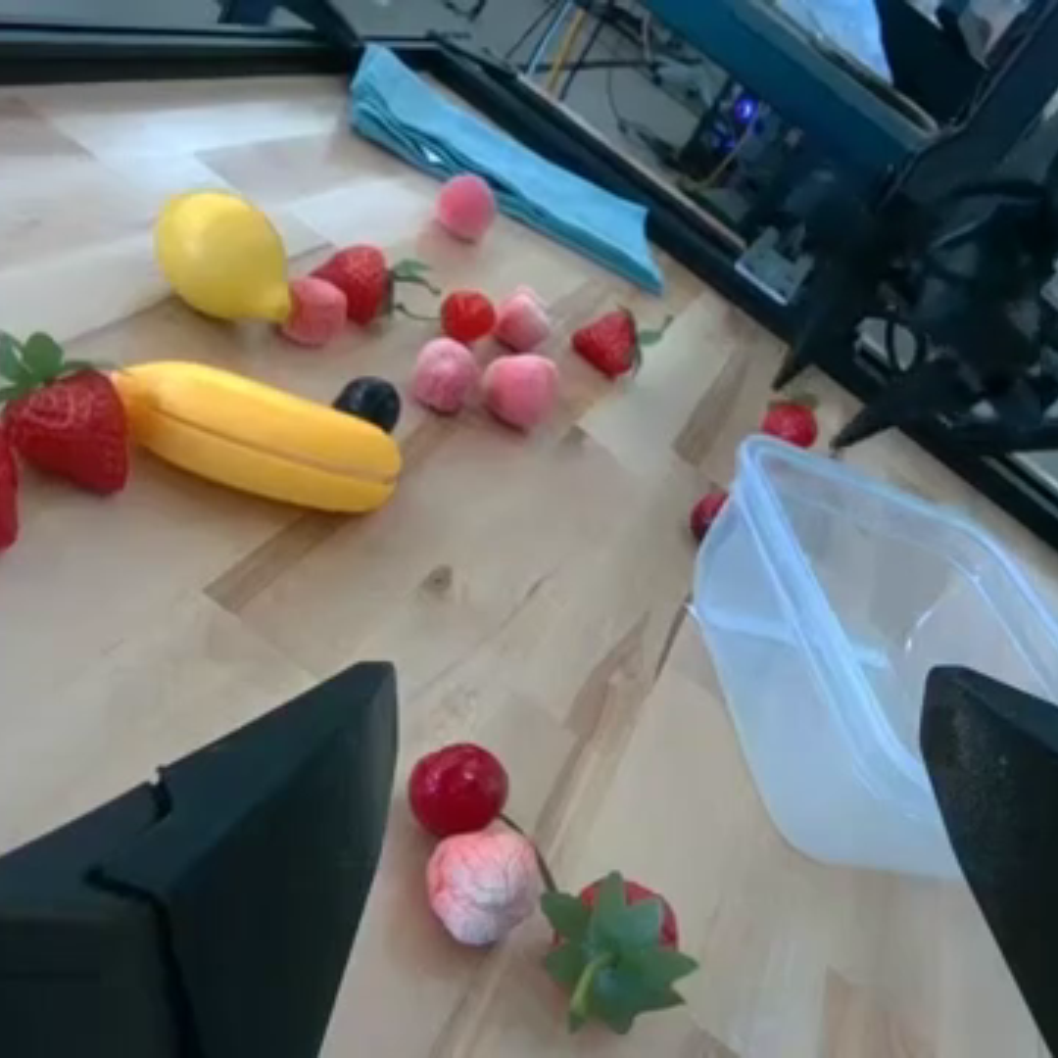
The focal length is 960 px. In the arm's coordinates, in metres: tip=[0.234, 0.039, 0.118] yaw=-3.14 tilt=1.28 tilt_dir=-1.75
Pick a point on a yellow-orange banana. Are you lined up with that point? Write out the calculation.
Yellow-orange banana: pixel (260, 442)
Going straight down, the gripper lands: below the picture
Gap right in the picture ≈ -0.054 m
Gap up in the picture ≈ 0.207 m
Picture right, in the arm's axes = (cos(yaw), sin(yaw)) = (cos(-3.14), sin(-3.14)) = (-1.000, -0.002)
Picture up, in the arm's axes = (-sin(yaw), cos(yaw)) = (0.002, -1.000)
Move = gap right × picture right + gap up × picture up = -0.054 × (-1.000, -0.002) + 0.207 × (0.002, -1.000) = (0.054, -0.207) m
New position = tip + move = (0.234, 0.039) + (0.054, -0.207) = (0.288, -0.168) m
Distance to move = √(0.054² + (-0.207)²) = 0.214 m
Lined up (within 0.02 m)? 0.214 ≥ 0.02, so no
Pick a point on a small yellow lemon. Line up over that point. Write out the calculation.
Small yellow lemon: pixel (221, 257)
Going straight down, the gripper lands: below the picture
Gap right in the picture ≈ -0.099 m
Gap up in the picture ≈ 0.317 m
Picture right, in the arm's axes = (cos(yaw), sin(yaw)) = (cos(-3.14), sin(-3.14)) = (-1.000, -0.002)
Picture up, in the arm's axes = (-sin(yaw), cos(yaw)) = (0.002, -1.000)
Move = gap right × picture right + gap up × picture up = -0.099 × (-1.000, -0.002) + 0.317 × (0.002, -1.000) = (0.100, -0.317) m
New position = tip + move = (0.234, 0.039) + (0.100, -0.317) = (0.334, -0.278) m
Distance to move = √(0.100² + (-0.317)²) = 0.332 m
Lined up already (within 0.02 m)? 0.332 ≥ 0.02, so no
